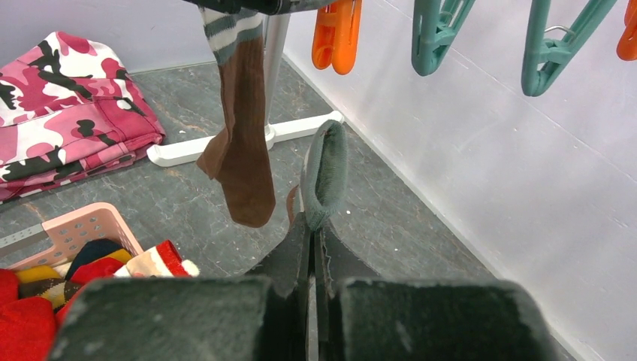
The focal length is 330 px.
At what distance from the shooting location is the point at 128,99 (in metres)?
0.554

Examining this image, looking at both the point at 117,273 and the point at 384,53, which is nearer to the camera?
the point at 117,273

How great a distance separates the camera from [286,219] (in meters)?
0.514

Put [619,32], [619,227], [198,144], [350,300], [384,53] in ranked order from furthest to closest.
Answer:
1. [384,53]
2. [198,144]
3. [619,227]
4. [619,32]
5. [350,300]

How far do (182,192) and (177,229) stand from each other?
0.219ft

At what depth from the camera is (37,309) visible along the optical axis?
0.279m

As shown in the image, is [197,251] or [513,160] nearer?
[197,251]

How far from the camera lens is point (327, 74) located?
2.457 feet

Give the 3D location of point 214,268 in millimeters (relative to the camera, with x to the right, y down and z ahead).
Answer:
(-138, 117, 435)

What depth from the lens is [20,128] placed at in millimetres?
460

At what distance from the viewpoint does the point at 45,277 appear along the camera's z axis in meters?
0.333

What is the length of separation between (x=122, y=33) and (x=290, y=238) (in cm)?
73.3

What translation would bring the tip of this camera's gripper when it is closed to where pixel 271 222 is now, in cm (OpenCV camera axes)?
(-6.9, 4.6, 35.3)

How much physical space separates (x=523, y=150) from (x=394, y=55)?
275mm

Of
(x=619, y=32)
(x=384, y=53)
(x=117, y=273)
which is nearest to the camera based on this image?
(x=117, y=273)

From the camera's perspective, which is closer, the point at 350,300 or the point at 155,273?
the point at 350,300

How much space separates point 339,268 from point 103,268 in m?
0.349

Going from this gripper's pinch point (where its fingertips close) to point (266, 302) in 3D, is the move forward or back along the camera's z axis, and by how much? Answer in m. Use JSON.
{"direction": "back", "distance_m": 0.114}

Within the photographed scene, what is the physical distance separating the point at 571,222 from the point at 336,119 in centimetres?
42.8

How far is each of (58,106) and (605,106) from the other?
0.756m

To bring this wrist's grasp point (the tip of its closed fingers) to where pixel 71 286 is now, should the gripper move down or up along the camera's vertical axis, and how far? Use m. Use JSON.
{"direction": "down", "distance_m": 0.088}

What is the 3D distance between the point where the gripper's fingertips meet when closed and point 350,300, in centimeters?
11.7

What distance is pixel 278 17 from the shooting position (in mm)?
427

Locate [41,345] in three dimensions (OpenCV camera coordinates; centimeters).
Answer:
(-21.9, 13.1, 25.7)

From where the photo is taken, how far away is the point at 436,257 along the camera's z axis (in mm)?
536

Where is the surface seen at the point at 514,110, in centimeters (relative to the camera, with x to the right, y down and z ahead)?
(28.8, -10.2, 46.8)

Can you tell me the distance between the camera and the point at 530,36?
163mm
